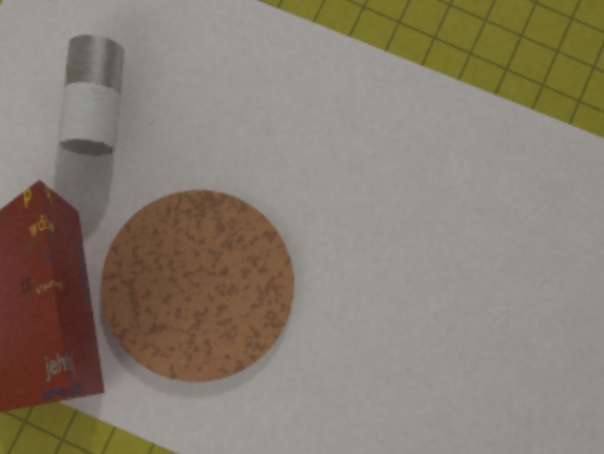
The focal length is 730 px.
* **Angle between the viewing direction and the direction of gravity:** 11 degrees
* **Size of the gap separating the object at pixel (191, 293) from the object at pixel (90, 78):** 2.9 cm
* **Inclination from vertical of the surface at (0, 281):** 41 degrees
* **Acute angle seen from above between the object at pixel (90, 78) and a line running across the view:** 87 degrees
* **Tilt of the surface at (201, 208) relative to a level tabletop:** 0 degrees
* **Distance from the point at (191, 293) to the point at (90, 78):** 10.8 cm
